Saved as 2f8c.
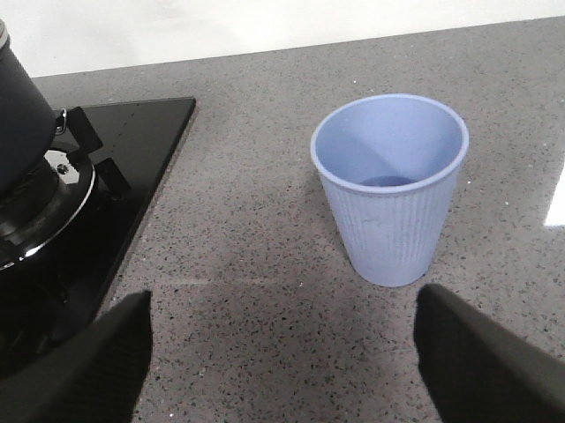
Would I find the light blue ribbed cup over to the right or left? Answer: right
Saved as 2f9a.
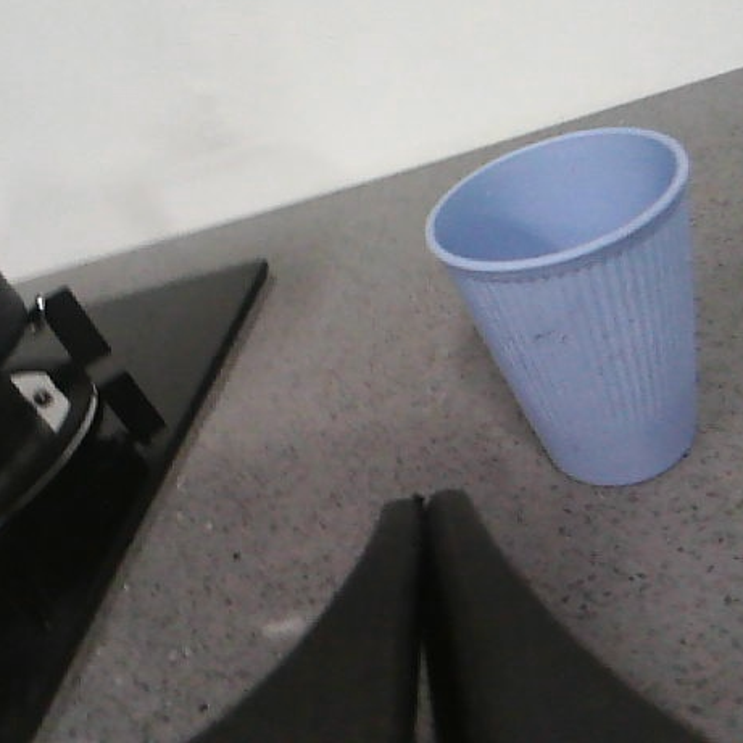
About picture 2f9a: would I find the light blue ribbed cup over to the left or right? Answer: right
